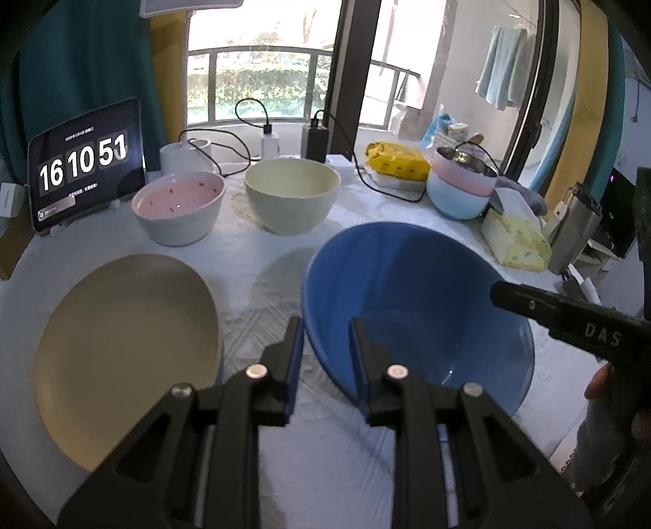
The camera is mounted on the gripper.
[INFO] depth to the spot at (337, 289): 17.9 cm
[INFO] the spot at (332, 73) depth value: 46.4 cm
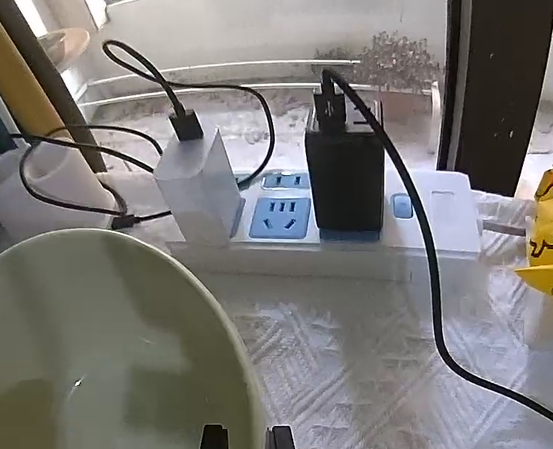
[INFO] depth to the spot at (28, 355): 13.6 cm
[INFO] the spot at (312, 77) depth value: 171.0 cm
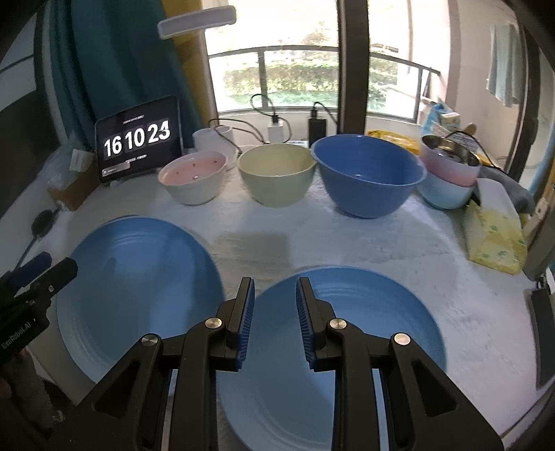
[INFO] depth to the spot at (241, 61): 144.9 cm
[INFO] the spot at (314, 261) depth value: 24.3 cm
